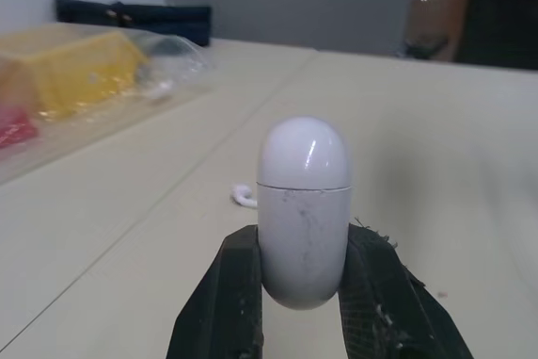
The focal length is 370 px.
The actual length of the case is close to 4.1 centimetres.
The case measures 2.0 centimetres across.
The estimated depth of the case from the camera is 7.4 centimetres.
